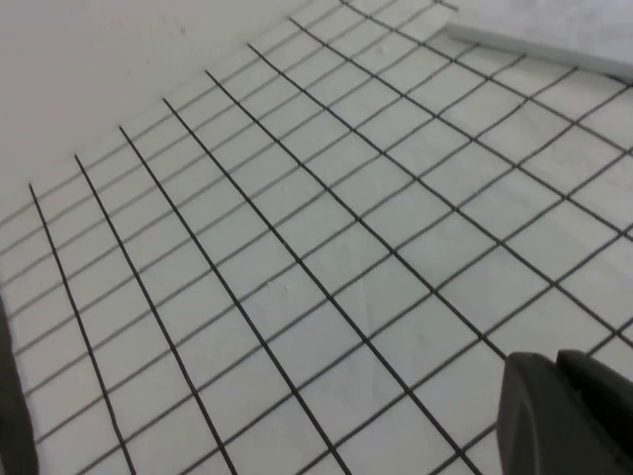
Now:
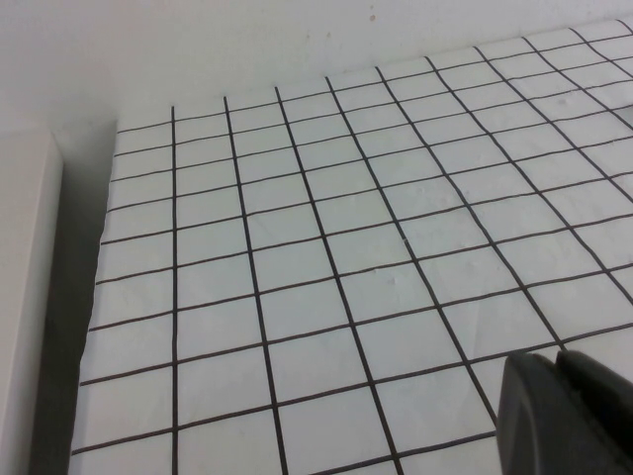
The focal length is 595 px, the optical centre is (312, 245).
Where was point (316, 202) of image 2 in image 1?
[197, 235]
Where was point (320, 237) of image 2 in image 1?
[211, 269]
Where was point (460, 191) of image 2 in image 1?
[317, 177]
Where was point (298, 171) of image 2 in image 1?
[170, 210]
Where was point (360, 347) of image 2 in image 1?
[276, 362]
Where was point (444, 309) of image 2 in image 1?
[335, 297]
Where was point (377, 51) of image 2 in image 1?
[202, 58]
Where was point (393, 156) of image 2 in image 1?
[250, 163]
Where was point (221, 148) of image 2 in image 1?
[91, 213]
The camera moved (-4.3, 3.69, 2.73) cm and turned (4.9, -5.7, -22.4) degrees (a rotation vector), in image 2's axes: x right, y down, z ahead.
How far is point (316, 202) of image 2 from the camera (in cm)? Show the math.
In image 1: (197, 235)
Lens distortion: small
With the camera's turn undone = (197, 235) rotated by (-4.9, 5.7, 22.4) degrees = (259, 253)
Disparity in x = 259 - 316 = -57 px
Pixels from centre = 259 - 312 = -53 px
Depth = (focal length * move right - pixels from centre * move ahead) / disparity = (595 * (-4.3) - (-53) * 2.73) / (-57) = (-2558.5 - (-144.69)) / (-57) = -2413.81 / (-57) = 42.3 cm
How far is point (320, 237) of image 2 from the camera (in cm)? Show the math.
In image 1: (211, 269)
Lens distortion: small
With the camera's turn undone = (211, 269) rotated by (-4.9, 5.7, 22.4) degrees = (258, 290)
Disparity in x = 258 - 320 = -62 px
Pixels from centre = 258 - 312 = -54 px
Depth = (focal length * move right - pixels from centre * move ahead) / disparity = (595 * (-4.3) - (-54) * 2.73) / (-62) = (-2558.5 - (-147.42)) / (-62) = -2411.08 / (-62) = 38.9 cm
